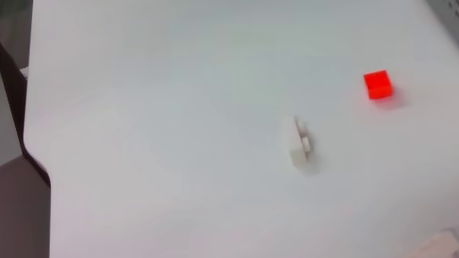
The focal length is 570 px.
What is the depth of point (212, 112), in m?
0.426
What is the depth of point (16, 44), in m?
2.152
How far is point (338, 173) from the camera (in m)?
0.360
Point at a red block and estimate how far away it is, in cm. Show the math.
Location: (379, 87)
Endpoints: (375, 73), (382, 98)
Size in the image = √((382 - 375)² + (98 - 73)²) = 26 px
Physical size ≈ 1.8 cm
Distance = focal length · physical size / size in the image = 570 · 1.8 / 26 = 39.5 cm
